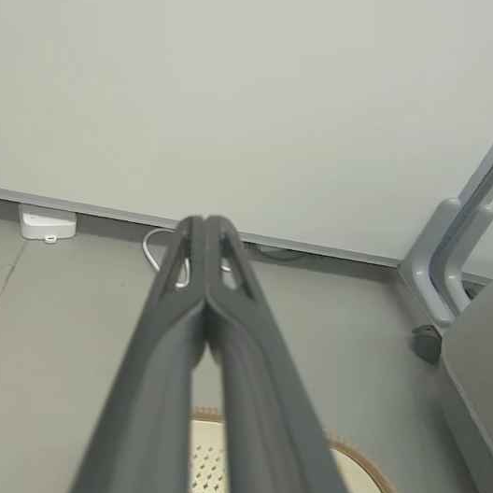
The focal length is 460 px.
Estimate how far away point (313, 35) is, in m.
0.658
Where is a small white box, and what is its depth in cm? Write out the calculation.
Location: (49, 224)
Edges: (21, 220), (75, 230)
Apparent size = √((75 - 21)² + (230 - 220)²) = 55 px
Actual size ≈ 9.3 cm
Depth = focal length × actual size / apparent size = 460 × 9.3 / 55 = 77.8 cm
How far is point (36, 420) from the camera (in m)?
0.547
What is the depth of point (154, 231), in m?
0.899
